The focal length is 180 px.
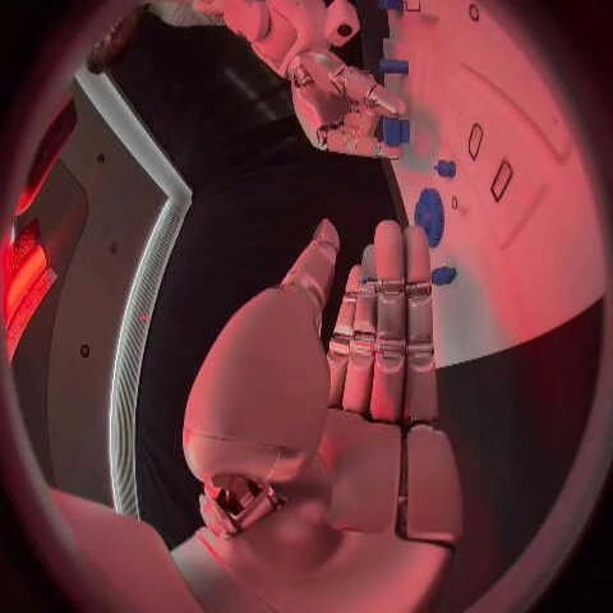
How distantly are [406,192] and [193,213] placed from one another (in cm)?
164.3

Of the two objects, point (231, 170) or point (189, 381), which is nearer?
point (189, 381)

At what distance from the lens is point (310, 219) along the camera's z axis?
86.8 centimetres

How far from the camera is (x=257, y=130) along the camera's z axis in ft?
3.25

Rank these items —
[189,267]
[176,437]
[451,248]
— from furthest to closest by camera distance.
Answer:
[189,267] → [176,437] → [451,248]

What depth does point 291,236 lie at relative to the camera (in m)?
0.86

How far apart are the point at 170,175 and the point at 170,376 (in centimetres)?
145.5

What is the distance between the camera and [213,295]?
0.89 m

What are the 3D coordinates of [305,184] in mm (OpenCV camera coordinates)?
(-22, -601, 958)

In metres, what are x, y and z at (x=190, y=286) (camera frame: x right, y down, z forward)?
(-0.770, -0.109, 0.970)

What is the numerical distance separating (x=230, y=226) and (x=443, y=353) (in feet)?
3.91

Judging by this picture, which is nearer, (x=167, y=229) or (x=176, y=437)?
(x=176, y=437)

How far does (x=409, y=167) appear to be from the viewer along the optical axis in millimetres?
225

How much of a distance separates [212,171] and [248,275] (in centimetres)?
108.8

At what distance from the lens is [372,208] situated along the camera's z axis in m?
0.79

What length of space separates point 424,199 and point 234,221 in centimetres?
112.4

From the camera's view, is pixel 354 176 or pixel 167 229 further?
pixel 167 229

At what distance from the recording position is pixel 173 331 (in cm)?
90.5

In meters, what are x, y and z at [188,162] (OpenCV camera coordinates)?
(-1.118, -1.072, 1.150)

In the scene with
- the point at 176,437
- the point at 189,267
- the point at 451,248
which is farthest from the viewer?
the point at 189,267

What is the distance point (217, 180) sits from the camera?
1.30 meters

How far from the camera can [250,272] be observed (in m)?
0.87

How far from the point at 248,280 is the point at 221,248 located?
0.33 metres
